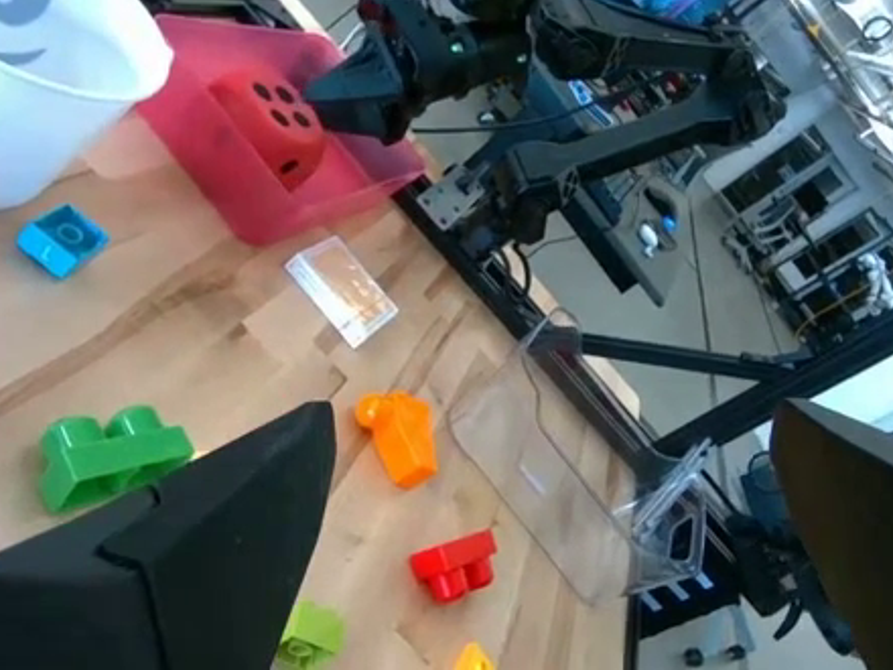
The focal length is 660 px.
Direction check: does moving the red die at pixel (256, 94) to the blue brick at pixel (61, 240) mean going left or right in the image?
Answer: left
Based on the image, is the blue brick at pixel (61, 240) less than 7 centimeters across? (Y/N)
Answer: Y.
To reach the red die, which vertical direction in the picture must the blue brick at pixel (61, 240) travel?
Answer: up
